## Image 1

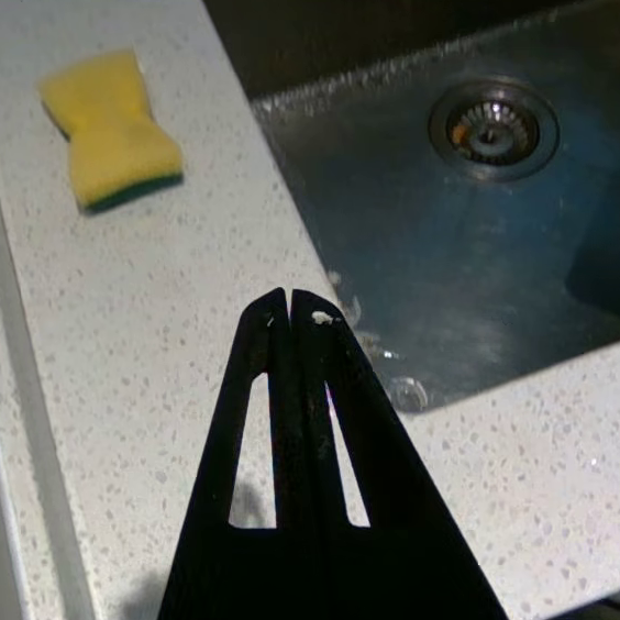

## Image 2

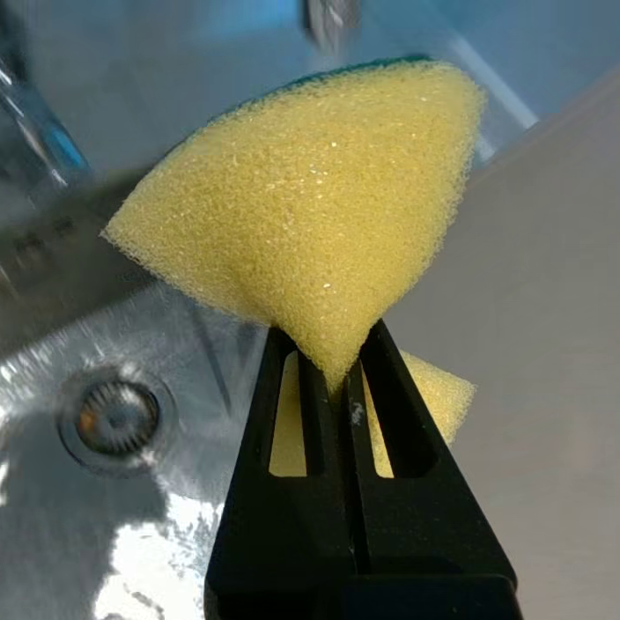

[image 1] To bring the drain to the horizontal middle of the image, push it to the left.
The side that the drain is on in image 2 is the left.
